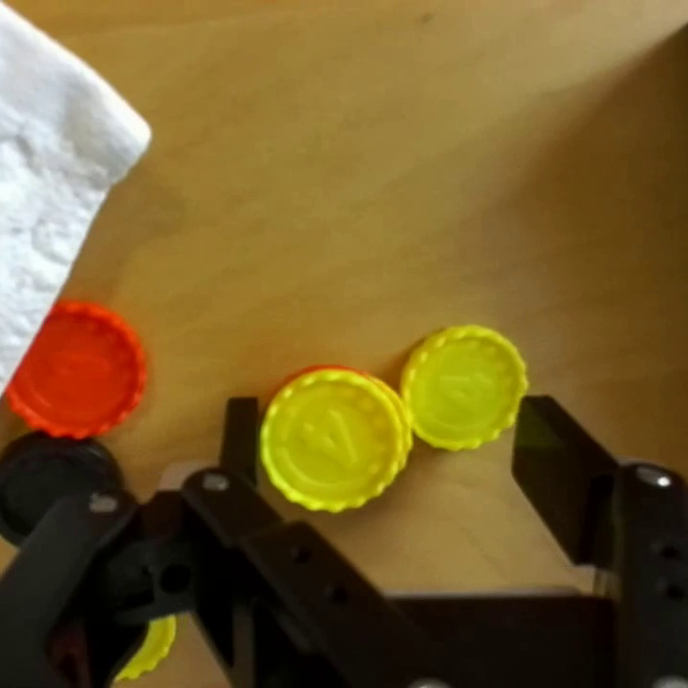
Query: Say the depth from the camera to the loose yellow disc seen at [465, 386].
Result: 0.172 meters.
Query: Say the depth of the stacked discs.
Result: 0.166 meters.
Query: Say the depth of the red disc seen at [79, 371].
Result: 0.157 meters.
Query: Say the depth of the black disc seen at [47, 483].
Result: 0.165 meters.
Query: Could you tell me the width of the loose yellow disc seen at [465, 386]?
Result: 0.031 meters.
